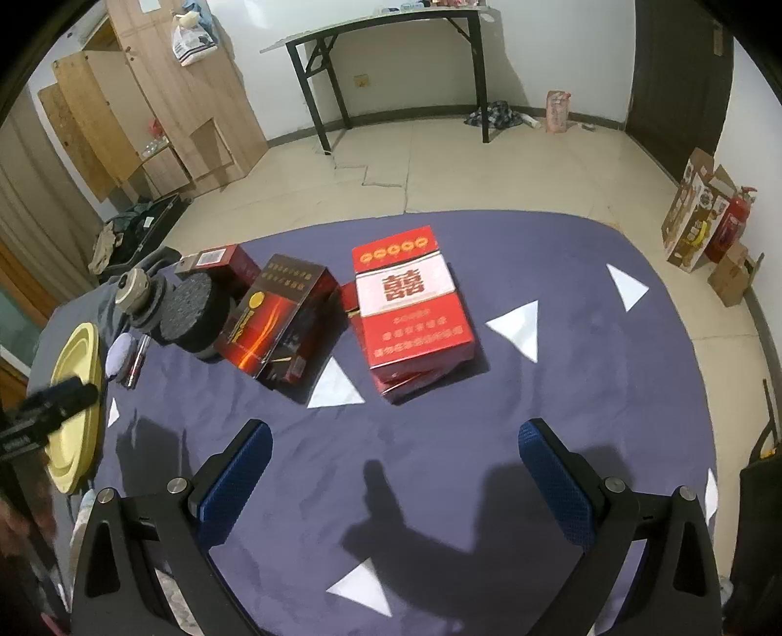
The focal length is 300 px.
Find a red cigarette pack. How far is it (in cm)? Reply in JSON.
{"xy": [414, 321], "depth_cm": 17.5}
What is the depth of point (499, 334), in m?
0.208
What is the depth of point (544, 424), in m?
0.096
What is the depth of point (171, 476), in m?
0.220
